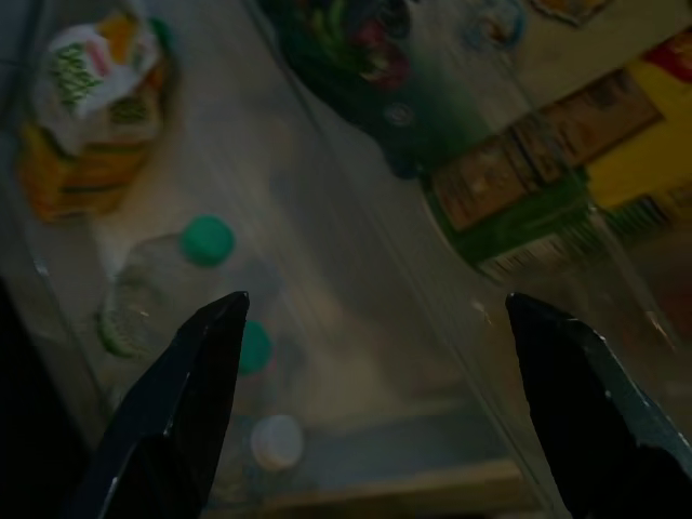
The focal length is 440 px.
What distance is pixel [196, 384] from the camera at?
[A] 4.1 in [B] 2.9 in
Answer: B
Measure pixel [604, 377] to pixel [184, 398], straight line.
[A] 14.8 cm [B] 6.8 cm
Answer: B
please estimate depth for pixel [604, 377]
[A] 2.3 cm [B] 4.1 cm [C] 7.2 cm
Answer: C
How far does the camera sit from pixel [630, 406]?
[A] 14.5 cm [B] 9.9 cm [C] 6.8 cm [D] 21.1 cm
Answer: C
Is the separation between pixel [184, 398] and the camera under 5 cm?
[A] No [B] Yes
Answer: A
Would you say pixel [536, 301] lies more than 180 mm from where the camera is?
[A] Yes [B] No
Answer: B
